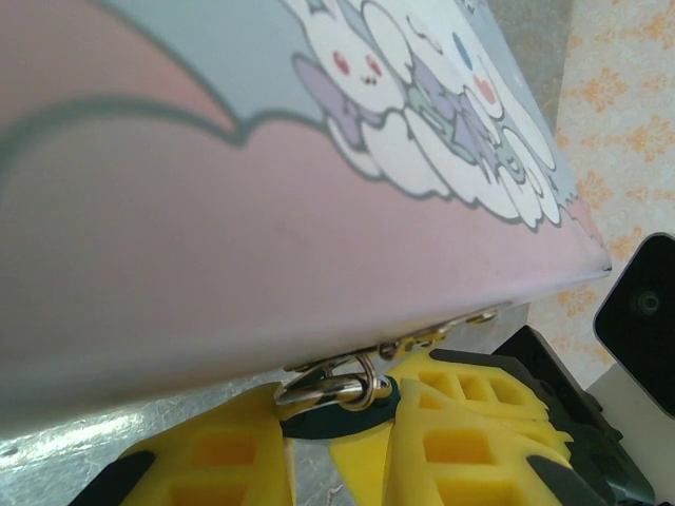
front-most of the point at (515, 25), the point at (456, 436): the point at (456, 436)
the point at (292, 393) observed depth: 7.5 cm
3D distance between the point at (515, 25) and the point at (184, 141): 42.3 cm
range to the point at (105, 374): 3.6 cm
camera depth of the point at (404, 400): 8.3 cm
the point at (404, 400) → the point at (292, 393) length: 2.3 cm
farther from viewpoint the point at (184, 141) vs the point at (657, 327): the point at (657, 327)
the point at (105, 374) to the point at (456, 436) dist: 5.8 cm
